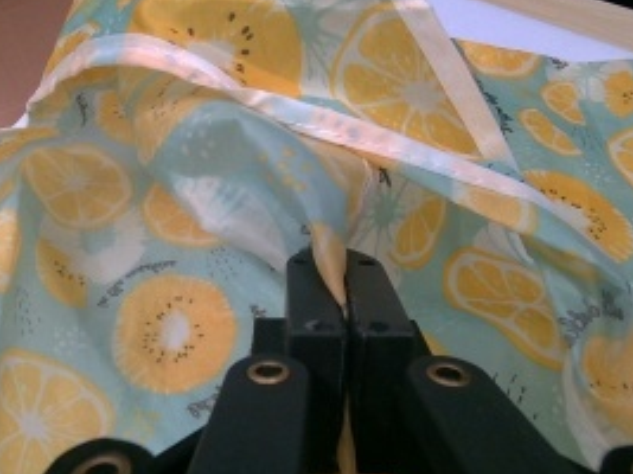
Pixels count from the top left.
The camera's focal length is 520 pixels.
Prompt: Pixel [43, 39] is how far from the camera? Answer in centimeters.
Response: 25 cm

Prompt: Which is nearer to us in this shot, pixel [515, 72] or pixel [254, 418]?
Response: pixel [254, 418]

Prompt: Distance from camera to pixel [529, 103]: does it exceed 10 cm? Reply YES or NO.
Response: YES

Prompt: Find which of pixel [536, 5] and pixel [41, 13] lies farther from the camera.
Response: pixel [536, 5]

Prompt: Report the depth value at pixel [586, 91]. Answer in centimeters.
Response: 26 cm

